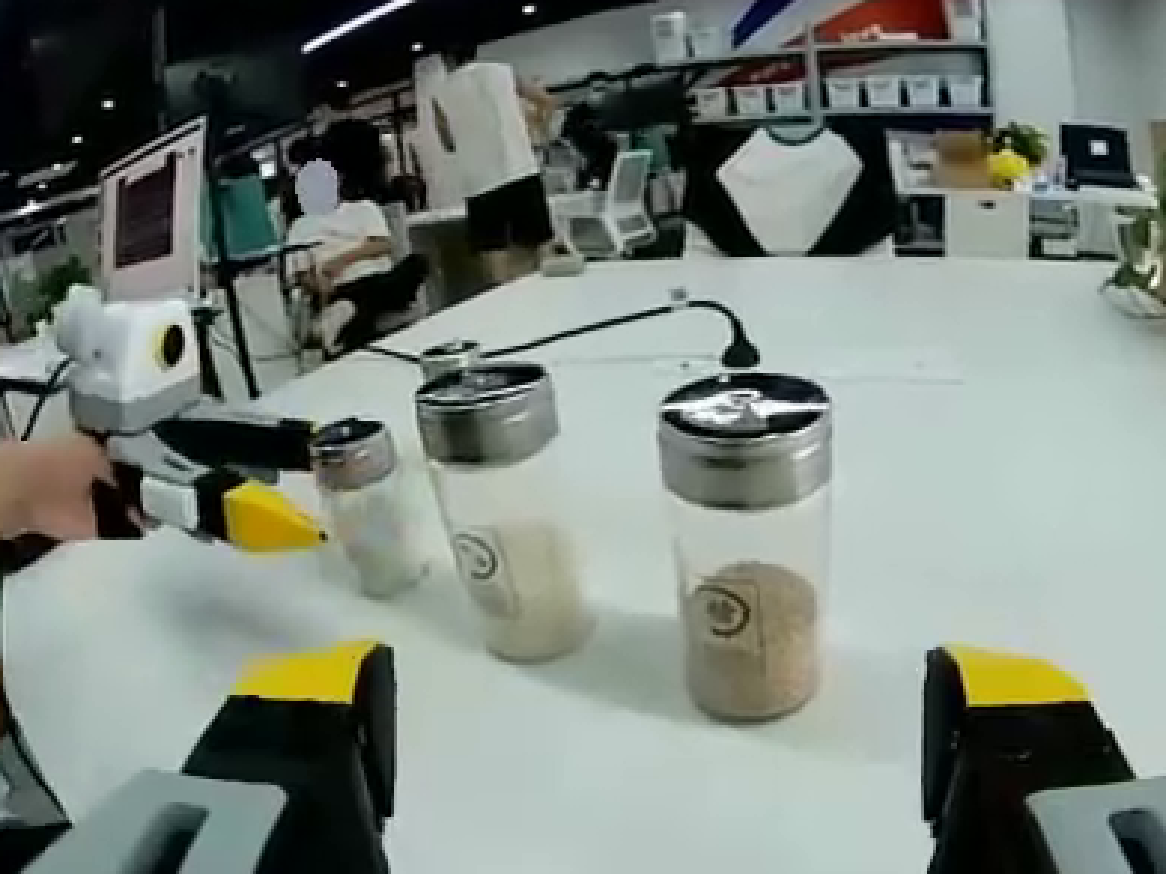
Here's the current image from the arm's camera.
How wide does the small seasoning bottle at pixel x=741, y=434 measure? [cm]
4.8 cm
What's the as-the-crow-flies distance from the small seasoning bottle at pixel x=741, y=434 to the short metal-lidded jar at pixel x=356, y=469? [cm]
19.4 cm
Work out whether the small seasoning bottle at pixel x=741, y=434 or the short metal-lidded jar at pixel x=356, y=469 is the more distant one.
The short metal-lidded jar
